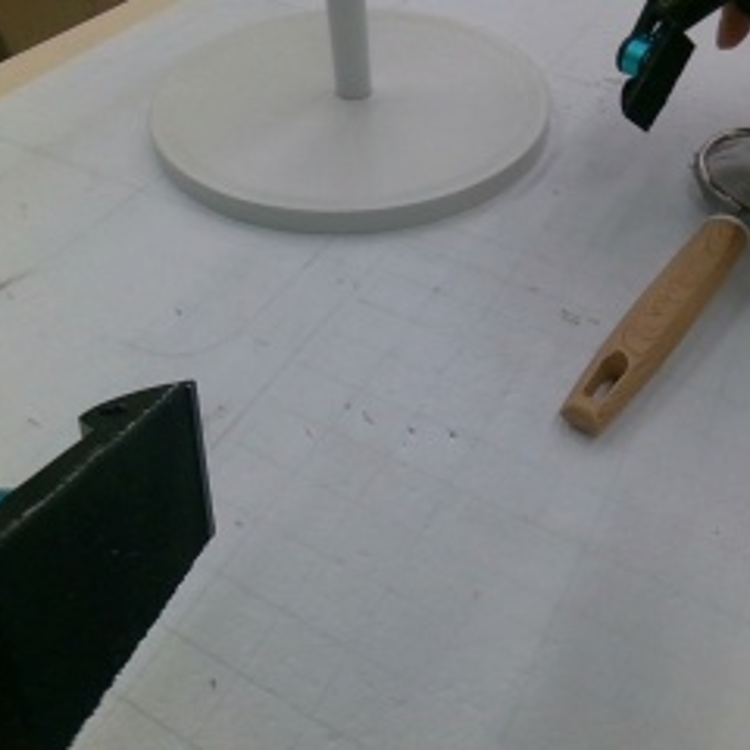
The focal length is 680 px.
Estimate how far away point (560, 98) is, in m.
0.389
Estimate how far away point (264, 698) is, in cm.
18.1
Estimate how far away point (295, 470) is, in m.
0.227
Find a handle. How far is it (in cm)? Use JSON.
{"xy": [654, 320], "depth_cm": 25.2}
